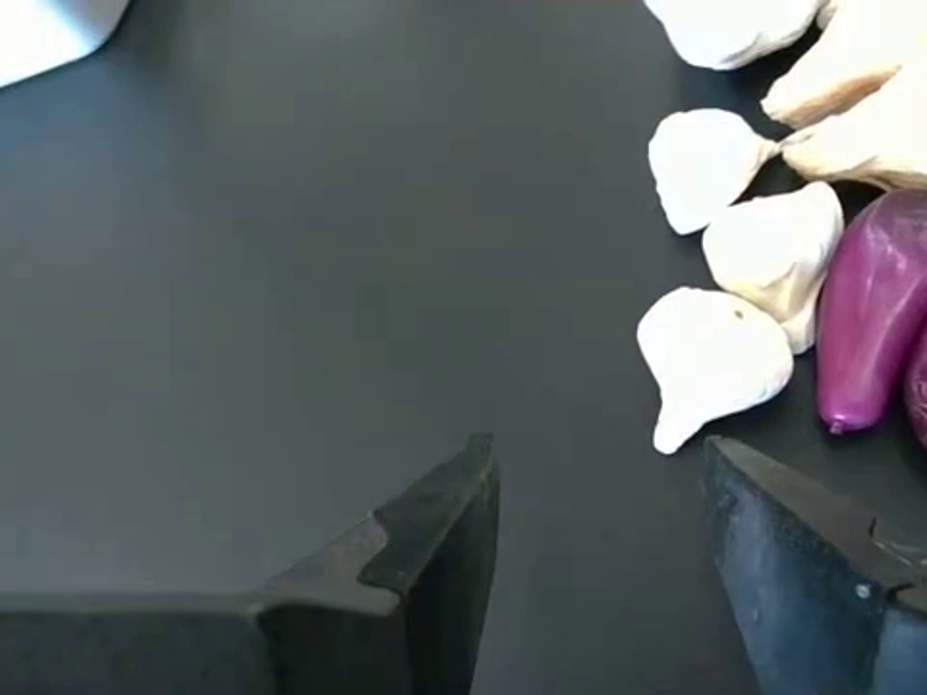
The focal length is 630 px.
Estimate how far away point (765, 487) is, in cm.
8.2
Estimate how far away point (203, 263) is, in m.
0.256
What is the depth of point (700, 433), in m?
0.158
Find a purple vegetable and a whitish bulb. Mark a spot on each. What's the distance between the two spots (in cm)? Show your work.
Purple vegetable: pixel (895, 257), depth ≈ 13.1 cm
Whitish bulb: pixel (715, 346), depth ≈ 13.8 cm
Offset across the image ≈ 4.1 cm
Depth offset = 13.8 - 13.1 = 0.7 cm
Total distance = √(offset across the image² + depth offset²) = √(4.1² + 0.7²) = 4.2 cm
